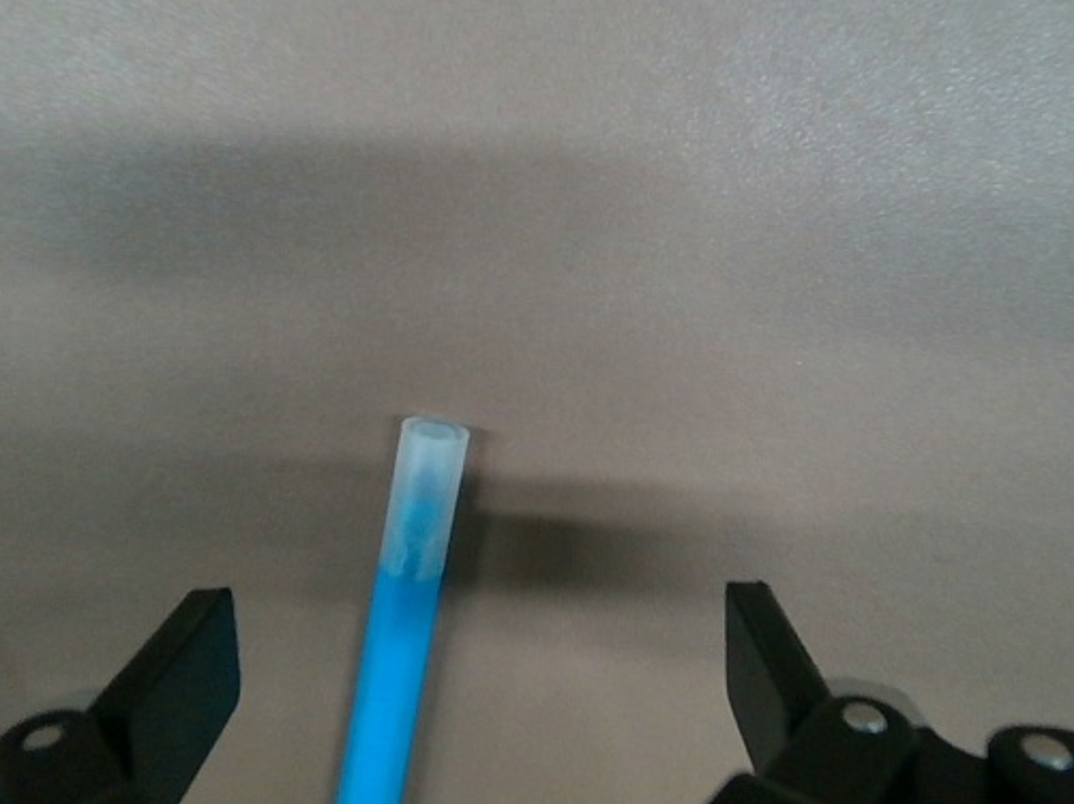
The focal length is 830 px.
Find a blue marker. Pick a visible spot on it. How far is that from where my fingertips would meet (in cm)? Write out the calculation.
Where the fingertips would meet: pixel (482, 599), depth ≈ 16.4 cm
Blue marker: pixel (429, 466), depth ≈ 18.9 cm
Forward = object depth - fingertip depth = 18.9 - 16.4 = 2.5 cm
Right of the fingertips ≈ -1.3 cm
Down from the fingertips ≈ -2.1 cm
Straight-line distance = √(forward² + right² + down²) = √(2.5² + (-1.3)² + (-2.1)²) = 3.5 cm
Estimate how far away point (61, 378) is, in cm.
19.6
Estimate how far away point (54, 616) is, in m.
0.208
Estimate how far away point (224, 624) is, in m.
0.144
